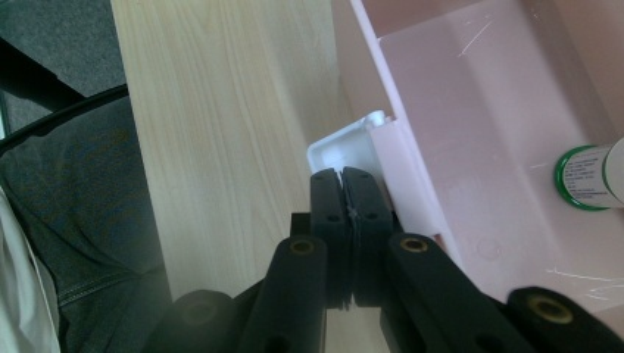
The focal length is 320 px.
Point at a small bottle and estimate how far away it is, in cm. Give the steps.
Position in the image: (590, 166)
Opposite edges: (589, 146), (589, 209)
Size in the image = 209 - 146 = 63 px
Physical size: about 3.7 cm
Depth = focal length * physical size / size in the image = 320 * 3.7 / 63 = 18.8 cm
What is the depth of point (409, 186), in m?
0.078
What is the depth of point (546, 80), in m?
0.201
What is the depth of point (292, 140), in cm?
22.3
